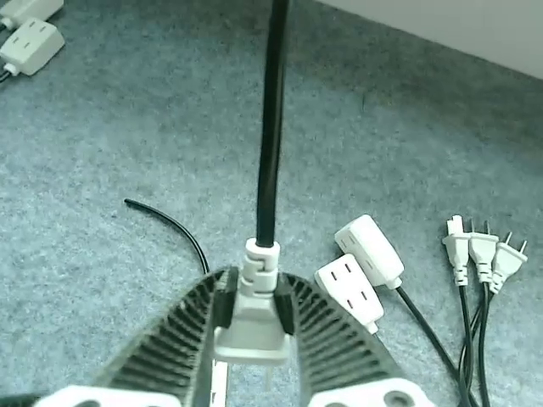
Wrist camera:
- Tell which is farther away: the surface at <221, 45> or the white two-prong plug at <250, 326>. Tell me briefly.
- The surface at <221, 45>.
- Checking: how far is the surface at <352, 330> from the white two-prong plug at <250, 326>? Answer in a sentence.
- It's about 1.3 inches.
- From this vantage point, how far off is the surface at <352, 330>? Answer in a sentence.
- It's 3.8 inches away.
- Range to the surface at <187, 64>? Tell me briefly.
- Roughly 14.3 inches from the viewpoint.
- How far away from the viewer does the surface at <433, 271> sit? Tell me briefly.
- Close to 11.8 inches.
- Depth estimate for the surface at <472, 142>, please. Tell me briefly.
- Around 13.8 inches.
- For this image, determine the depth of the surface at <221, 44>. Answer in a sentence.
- It's roughly 14.7 inches from the lens.
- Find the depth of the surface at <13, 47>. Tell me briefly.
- Roughly 13.1 inches.
